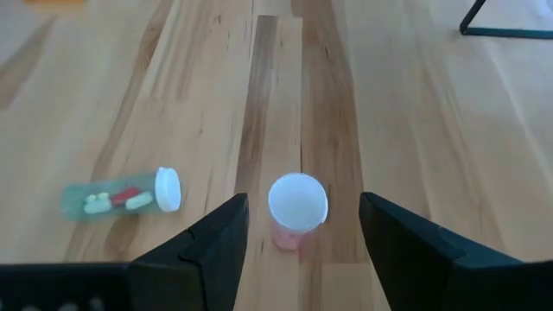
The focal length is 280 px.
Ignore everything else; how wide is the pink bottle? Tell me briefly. The pink bottle measures 2.5 cm across.
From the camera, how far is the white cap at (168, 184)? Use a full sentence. The scene depth at the white cap at (168, 184) is 16.7 cm.
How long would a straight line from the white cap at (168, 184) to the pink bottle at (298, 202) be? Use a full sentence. The white cap at (168, 184) and the pink bottle at (298, 202) are 8.8 cm apart.
